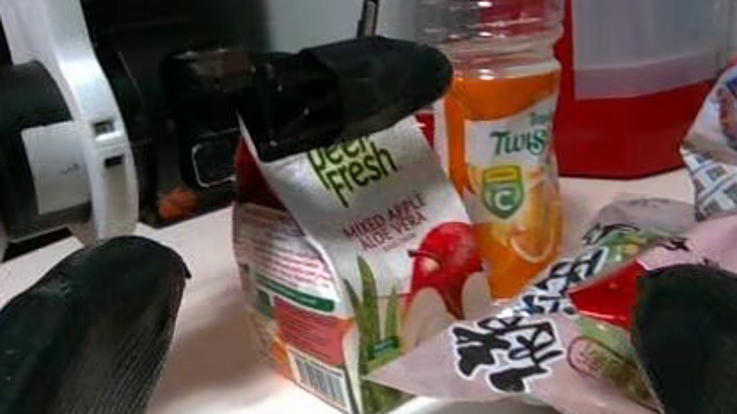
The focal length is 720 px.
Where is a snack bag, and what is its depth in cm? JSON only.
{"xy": [354, 233], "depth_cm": 23.3}
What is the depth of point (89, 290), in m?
0.077
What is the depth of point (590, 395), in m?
0.197
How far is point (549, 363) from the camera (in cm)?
20.8
